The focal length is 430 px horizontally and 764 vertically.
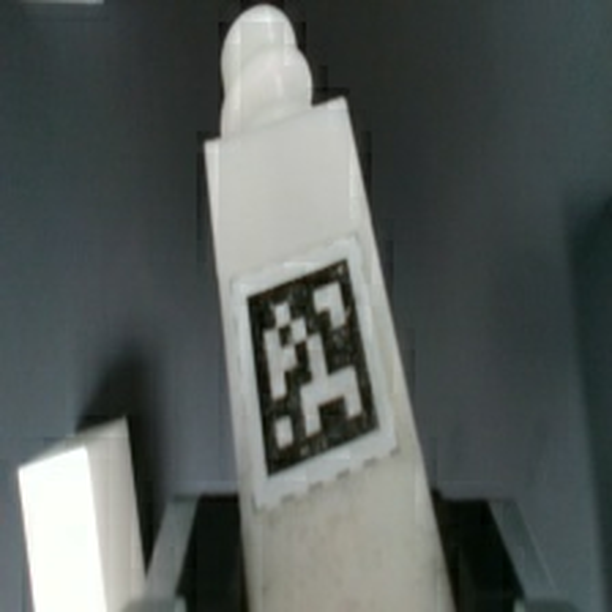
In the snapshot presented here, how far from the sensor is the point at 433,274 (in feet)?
0.522

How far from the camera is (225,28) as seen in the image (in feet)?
0.521

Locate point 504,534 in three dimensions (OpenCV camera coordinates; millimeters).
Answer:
(34, 23, 77)

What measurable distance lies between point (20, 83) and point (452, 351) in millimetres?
167

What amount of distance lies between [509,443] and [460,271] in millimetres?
40

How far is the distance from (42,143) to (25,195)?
0.040 feet

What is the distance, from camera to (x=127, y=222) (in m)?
0.157

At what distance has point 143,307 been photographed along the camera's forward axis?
15.7 cm

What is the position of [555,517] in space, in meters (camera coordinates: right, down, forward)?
(0.090, 0.045, 0.160)

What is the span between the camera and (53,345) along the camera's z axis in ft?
0.511

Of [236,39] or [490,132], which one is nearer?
[236,39]

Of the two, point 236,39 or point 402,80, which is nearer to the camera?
point 236,39

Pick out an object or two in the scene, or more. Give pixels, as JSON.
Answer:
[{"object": "leg", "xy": [315, 356]}]

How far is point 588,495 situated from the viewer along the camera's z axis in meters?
0.160

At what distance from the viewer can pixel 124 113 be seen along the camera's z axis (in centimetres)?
15.8

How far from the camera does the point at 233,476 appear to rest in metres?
0.157

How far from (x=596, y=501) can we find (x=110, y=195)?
189mm
